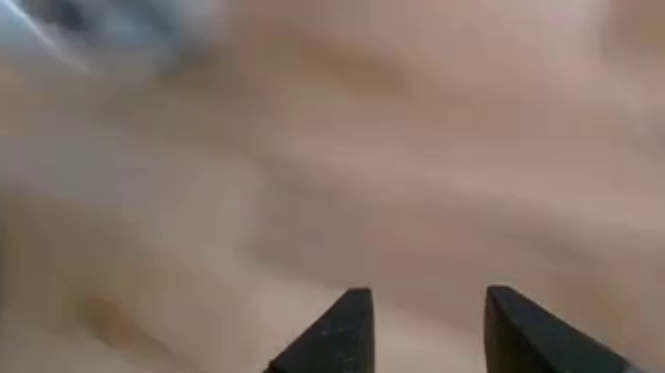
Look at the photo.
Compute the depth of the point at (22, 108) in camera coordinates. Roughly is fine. About 11 in.
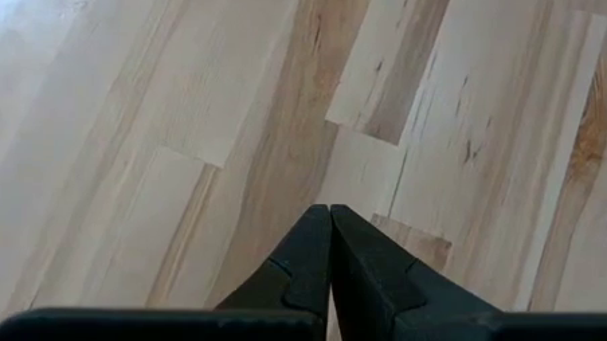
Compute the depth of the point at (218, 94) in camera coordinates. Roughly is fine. About 10 in.
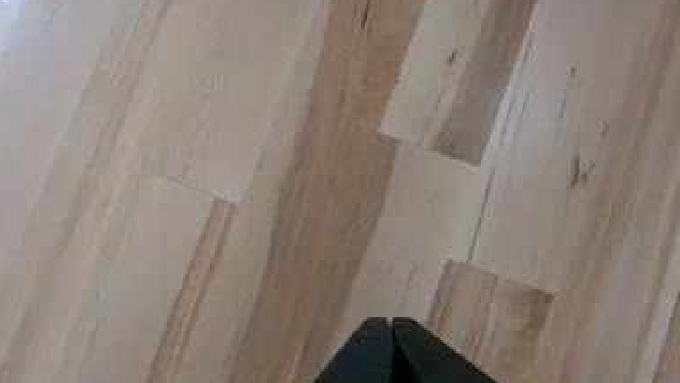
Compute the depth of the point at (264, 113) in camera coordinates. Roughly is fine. About 10 in.
